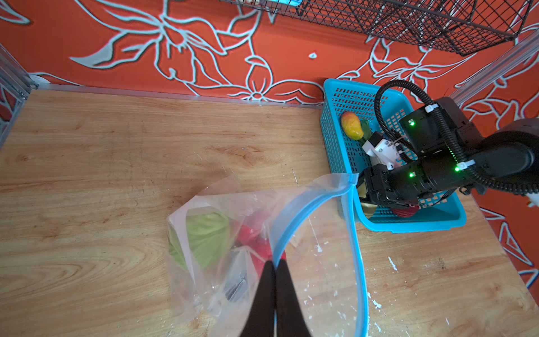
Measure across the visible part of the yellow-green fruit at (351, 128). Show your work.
Actual size: about 7.9 cm
Opposite edges: (347, 112), (355, 140)
Size in the image = sqrt((355 - 347)^2 + (140 - 112)^2) = 29 px
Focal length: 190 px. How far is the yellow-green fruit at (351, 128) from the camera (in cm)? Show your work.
Distance from the camera = focal length * actual size / size in the image = 190 * 7.9 / 29 = 51.8 cm
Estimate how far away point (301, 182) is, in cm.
45.5
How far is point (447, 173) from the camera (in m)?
0.278
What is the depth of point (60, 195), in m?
0.325
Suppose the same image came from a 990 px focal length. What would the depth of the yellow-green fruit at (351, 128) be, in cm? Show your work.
Distance from the camera = focal length * actual size / size in the image = 990 * 7.9 / 29 = 269.7 cm
